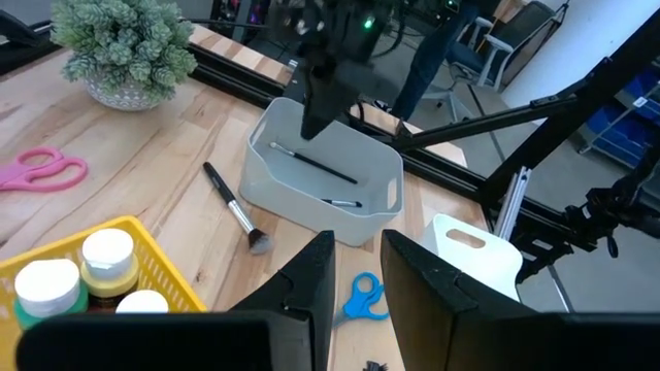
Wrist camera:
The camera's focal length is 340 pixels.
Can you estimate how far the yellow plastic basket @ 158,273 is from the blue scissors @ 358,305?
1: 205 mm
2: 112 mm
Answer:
1
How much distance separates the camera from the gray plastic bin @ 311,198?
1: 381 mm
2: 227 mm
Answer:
1
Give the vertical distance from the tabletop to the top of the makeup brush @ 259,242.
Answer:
16 mm
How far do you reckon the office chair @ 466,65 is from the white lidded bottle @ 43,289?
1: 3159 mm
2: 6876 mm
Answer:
1
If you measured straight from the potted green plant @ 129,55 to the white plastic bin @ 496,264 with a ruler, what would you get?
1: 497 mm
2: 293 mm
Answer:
1
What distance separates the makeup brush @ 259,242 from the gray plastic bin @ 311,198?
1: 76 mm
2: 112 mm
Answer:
1
